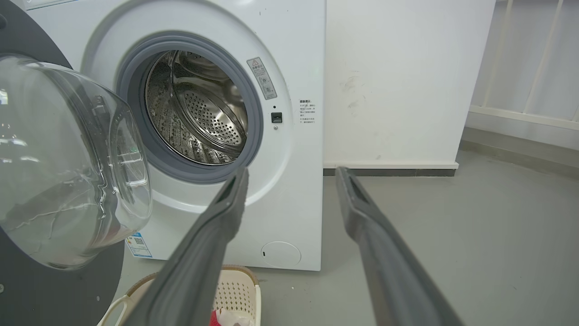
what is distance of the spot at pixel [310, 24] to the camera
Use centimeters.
37.1 centimeters
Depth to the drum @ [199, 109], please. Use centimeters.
87.3 centimeters
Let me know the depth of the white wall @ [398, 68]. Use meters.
0.904 meters
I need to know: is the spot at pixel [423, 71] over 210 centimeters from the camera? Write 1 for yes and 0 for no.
0
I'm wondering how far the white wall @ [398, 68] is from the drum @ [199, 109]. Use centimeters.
81.3 centimeters
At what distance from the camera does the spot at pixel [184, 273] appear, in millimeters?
63 millimeters
